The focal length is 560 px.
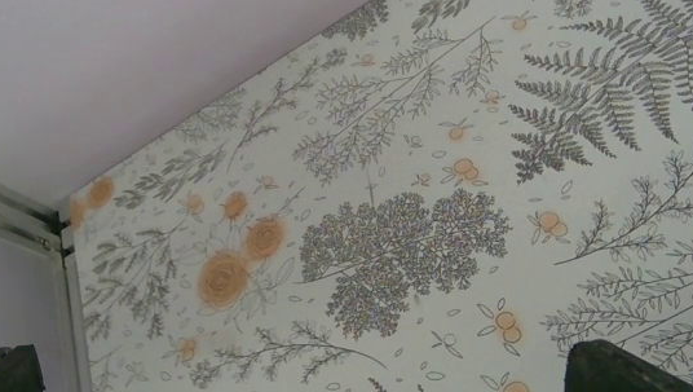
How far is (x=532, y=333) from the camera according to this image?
0.305 metres

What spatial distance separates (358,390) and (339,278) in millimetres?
67

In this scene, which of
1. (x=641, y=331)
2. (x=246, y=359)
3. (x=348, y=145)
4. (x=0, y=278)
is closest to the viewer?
(x=641, y=331)

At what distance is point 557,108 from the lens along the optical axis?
348 mm

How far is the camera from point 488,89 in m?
0.371

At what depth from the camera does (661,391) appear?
7.6 cm

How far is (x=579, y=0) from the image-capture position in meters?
0.373

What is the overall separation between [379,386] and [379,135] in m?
0.162

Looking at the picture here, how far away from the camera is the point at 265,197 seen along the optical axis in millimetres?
399

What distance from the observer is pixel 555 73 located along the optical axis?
358 mm

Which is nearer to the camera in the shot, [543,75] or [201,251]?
[543,75]

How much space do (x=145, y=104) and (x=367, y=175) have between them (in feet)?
0.668

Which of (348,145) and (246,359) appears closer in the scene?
(246,359)

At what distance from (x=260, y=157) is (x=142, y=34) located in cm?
12.6

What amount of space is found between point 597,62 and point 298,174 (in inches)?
7.99

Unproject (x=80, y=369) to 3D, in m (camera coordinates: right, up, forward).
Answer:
(-0.197, -0.128, 0.400)

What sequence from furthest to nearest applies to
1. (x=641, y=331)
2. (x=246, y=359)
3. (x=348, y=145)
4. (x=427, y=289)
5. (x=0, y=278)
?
(x=0, y=278) > (x=348, y=145) > (x=246, y=359) > (x=427, y=289) > (x=641, y=331)

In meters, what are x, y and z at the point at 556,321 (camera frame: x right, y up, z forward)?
(0.107, -0.064, 0.303)

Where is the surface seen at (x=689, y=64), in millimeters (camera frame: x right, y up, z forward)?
(192, 75, 331)

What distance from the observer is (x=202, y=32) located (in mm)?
416

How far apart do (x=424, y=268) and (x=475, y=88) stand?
12.4cm

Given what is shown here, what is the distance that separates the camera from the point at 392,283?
1.121ft

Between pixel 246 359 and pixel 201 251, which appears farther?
pixel 201 251
